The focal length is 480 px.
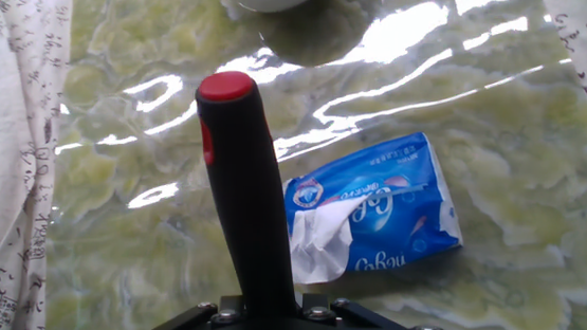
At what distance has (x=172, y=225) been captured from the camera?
541 millimetres

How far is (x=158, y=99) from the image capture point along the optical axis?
61.4cm

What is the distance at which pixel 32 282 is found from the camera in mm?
584

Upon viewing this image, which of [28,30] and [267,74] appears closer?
[267,74]

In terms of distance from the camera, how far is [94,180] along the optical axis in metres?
0.612

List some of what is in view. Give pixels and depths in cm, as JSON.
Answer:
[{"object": "blue tissue packet", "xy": [373, 212], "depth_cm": 39.9}]

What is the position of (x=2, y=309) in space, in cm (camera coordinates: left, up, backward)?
(34.8, -17.3, -56.5)

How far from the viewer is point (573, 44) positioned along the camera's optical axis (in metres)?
0.422

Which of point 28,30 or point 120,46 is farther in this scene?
point 28,30

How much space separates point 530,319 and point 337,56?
31.0cm

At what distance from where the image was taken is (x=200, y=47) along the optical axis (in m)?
0.613

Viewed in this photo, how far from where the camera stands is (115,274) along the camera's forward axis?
0.550 metres

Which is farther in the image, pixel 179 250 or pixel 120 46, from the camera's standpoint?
pixel 120 46

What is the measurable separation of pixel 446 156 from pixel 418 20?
0.494ft

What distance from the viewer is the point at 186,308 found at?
499 mm

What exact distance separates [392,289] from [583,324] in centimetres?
14.1

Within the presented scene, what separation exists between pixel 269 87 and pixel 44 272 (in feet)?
1.185

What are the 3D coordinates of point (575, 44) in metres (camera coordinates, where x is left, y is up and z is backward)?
(-0.243, 0.103, -0.421)
